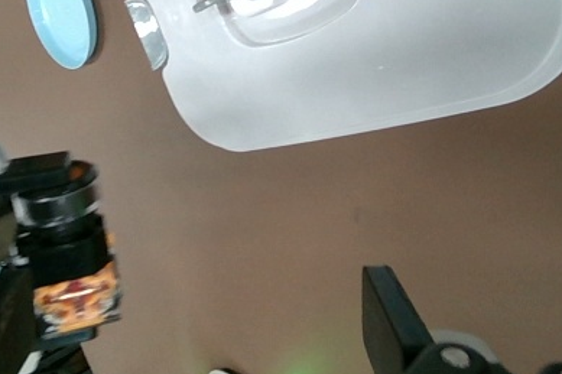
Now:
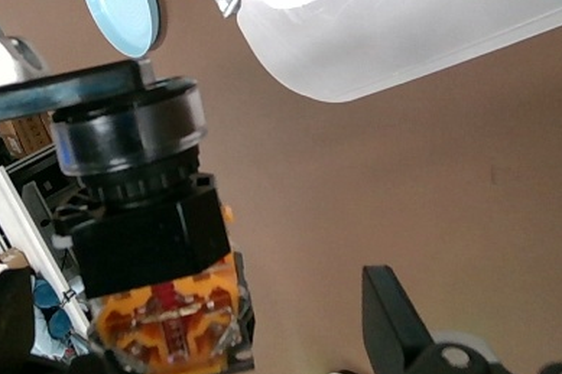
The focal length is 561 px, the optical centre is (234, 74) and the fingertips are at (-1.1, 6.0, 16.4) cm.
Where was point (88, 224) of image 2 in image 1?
[36, 250]
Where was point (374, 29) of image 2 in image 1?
[266, 103]
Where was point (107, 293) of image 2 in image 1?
[44, 285]
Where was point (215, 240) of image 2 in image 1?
[102, 256]
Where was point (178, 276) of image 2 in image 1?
[83, 276]
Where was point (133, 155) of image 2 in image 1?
[61, 218]
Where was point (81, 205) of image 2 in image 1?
[32, 240]
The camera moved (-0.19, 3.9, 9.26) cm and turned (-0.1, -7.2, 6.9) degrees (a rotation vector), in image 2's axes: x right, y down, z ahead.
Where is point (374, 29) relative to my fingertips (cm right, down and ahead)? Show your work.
In image 1: (266, 103)
Lens distortion: small
Corrected for the turn = (266, 103) rotated by (0.1, 7.2, -6.9) degrees = (341, 94)
Shift in y = 94 - 29 = 65 px
Pixels from centre = 94 - 74 = 20 px
Depth = (focal length * move down - pixels from centre * move ahead) / shift = (561 * 3.9 - 20 * 9.26) / 65 = (2187.9 - 185.2) / 65 = 2002.7 / 65 = 30.8 cm
Right of the camera = (x - centre x) * depth / focal length = (374 - 234) * 30.8 / 561 = 7.7 cm
Down from the camera = (y - centre y) * depth / focal length = (29 - 74) * 30.8 / 561 = -2.5 cm
From the fingertips = (right, down, depth) - fingertips = (7.7, -2.5, 30.8) - (-1.1, 6.0, 16.4) = (8.8, -8.5, 14.4) cm
Would closing now pinch that exact spot? no
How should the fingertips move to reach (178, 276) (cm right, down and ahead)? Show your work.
In image 1: (83, 276)
Lens distortion: small
Corrected for the turn = (83, 276) rotated by (0.1, 7.2, -6.9) degrees = (181, 282)
Shift in y = 282 - 276 = 6 px, too small to triangulate
Depth: about 15.5 cm
Right of the camera = (x - centre x) * depth / focal length = (178 - 234) * 15.5 / 561 = -1.5 cm
Down from the camera = (y - centre y) * depth / focal length = (276 - 74) * 15.5 / 561 = 5.6 cm
From the fingertips = (right, down, depth) - fingertips = (-1.5, 5.6, 15.5) - (-1.1, 6.0, 16.4) = (-0.4, -0.4, -0.9) cm
Would closing now pinch that exact spot? yes
